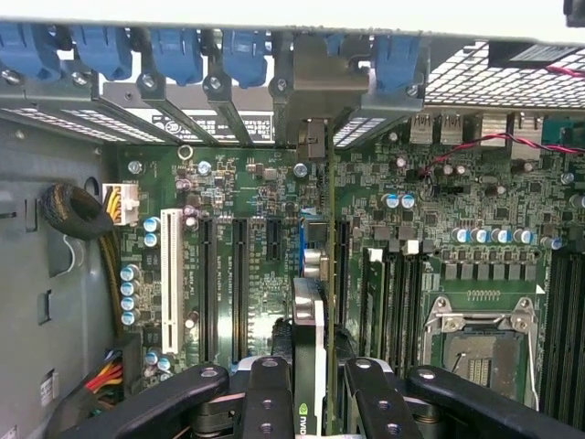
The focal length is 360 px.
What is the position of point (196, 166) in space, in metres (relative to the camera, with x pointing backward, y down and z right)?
(-0.219, -0.034, -0.058)

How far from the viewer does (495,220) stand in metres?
0.228

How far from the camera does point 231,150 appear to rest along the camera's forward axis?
0.219 m

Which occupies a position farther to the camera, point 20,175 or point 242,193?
point 242,193

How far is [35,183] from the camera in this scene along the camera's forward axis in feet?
0.505

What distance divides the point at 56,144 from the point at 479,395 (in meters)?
0.193

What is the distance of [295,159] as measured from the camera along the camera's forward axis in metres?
0.221

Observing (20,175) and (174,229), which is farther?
(174,229)

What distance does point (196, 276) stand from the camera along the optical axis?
22.4cm

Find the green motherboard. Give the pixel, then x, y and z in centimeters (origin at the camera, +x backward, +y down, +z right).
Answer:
[238,183], at (-22.0, -2.5, -3.3)

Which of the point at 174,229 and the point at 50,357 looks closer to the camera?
the point at 50,357

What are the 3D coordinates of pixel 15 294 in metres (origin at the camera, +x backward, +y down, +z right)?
(-0.145, 0.029, -0.112)

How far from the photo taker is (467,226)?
0.227 m

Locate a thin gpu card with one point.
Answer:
[309,320]

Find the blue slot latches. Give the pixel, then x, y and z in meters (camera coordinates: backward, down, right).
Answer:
(174, 50), at (-0.095, -0.046, -0.031)

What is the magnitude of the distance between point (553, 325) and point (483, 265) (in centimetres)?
6.5

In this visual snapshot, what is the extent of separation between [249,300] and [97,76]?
153 millimetres

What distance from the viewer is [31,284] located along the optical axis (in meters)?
0.154

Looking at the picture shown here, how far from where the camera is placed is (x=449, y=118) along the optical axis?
0.670ft

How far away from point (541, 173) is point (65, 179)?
0.276 m
